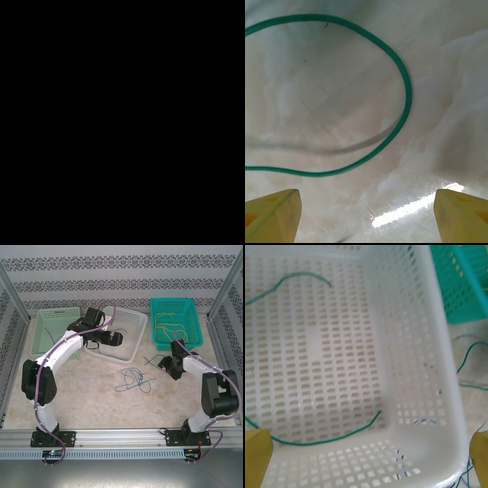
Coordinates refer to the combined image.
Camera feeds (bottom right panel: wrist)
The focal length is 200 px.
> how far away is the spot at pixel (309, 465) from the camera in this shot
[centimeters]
21.3 centimeters
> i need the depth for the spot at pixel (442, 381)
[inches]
7.9 inches
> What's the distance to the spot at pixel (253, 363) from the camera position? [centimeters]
24.4 centimeters
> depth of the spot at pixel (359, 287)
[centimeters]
30.7 centimeters
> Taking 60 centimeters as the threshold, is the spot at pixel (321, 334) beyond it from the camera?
Nope
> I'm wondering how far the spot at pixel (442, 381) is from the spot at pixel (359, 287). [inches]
7.6 inches
